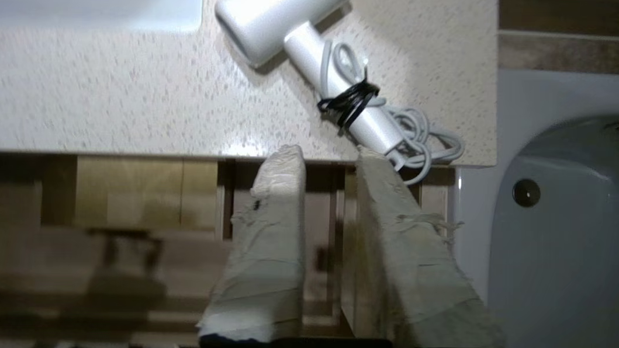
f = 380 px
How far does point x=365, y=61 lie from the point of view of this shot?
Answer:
The depth is 0.440 metres.
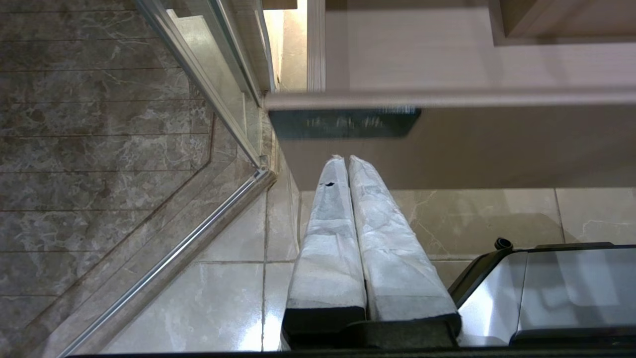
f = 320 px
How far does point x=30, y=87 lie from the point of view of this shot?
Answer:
The depth is 0.711 metres.
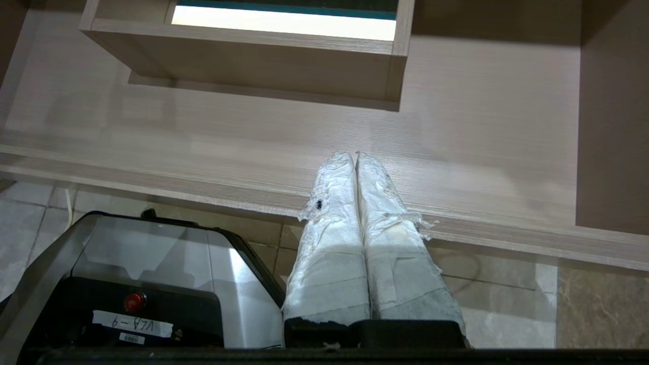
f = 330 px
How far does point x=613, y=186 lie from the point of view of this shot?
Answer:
The depth is 0.362 metres.
